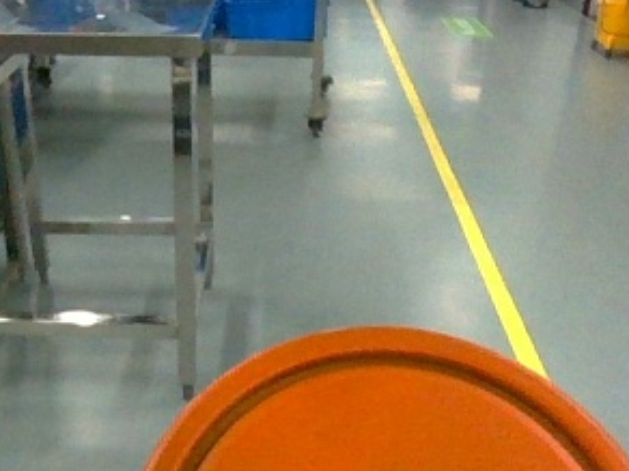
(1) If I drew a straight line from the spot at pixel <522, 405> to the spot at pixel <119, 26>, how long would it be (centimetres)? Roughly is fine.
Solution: 168 cm
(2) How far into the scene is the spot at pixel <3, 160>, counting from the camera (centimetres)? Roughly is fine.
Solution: 224 cm
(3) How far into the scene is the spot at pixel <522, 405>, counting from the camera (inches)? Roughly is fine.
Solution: 3 in
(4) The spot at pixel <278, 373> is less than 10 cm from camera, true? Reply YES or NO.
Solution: YES
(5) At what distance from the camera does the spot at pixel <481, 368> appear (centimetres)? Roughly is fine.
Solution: 7 cm
